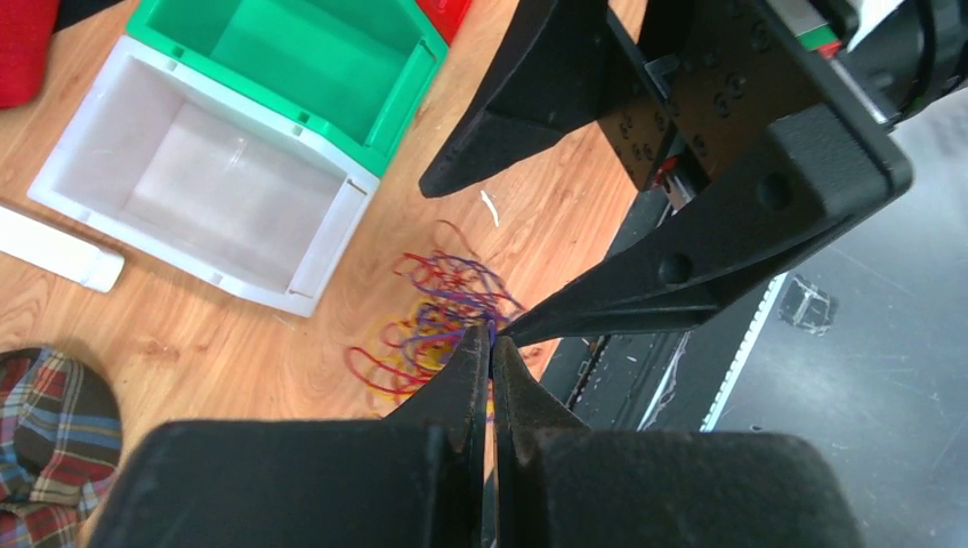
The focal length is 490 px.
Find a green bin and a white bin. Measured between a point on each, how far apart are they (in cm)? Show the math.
Green bin: pixel (333, 62), depth ≈ 40.9 cm
White bin: pixel (183, 170), depth ≈ 38.9 cm
Difference in the image plane ≈ 14.8 cm
Depth difference = 40.9 − 38.9 = 2.0 cm
Straight-line distance = √(difference in the image plane² + depth difference²) = √(14.8² + 2.0²) = 14.9 cm
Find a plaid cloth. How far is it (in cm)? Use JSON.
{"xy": [62, 421], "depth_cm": 35.4}
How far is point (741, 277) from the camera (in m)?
0.138
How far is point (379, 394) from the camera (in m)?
0.410
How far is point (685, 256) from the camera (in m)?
0.124
